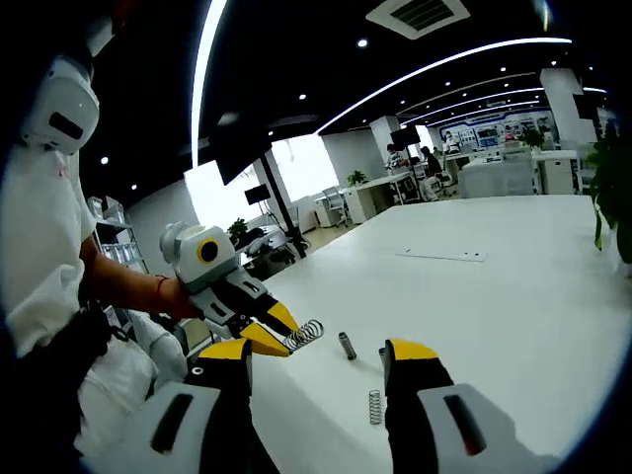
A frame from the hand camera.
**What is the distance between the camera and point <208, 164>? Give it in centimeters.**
I'd estimate 395.4cm.

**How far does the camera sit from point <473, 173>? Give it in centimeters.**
Around 83.1cm.

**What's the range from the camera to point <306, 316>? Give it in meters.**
Approximately 0.498m.

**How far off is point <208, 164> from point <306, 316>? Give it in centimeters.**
I get 467.9cm.

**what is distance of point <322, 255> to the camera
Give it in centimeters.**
The depth is 90.2cm.

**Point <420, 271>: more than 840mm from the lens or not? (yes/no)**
no

